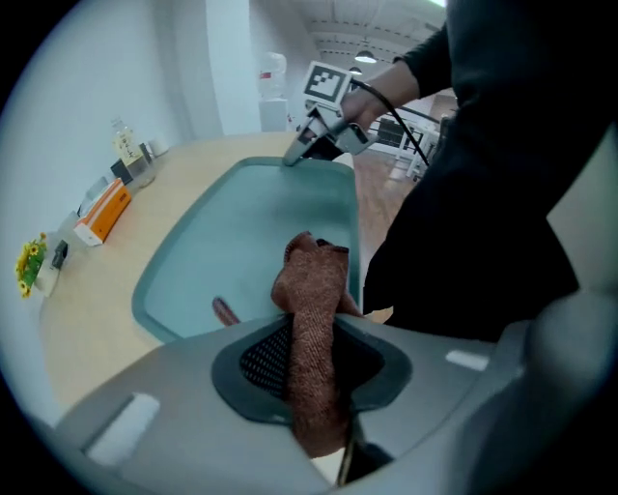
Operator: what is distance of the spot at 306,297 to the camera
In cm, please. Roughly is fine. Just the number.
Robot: 9
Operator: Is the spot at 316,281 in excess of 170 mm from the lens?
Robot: no
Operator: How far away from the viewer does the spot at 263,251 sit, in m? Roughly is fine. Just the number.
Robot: 0.16
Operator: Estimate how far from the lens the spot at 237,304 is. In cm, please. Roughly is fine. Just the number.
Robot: 13
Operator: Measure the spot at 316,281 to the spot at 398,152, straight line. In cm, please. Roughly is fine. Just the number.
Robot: 346
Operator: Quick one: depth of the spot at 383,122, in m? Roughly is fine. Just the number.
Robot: 2.22
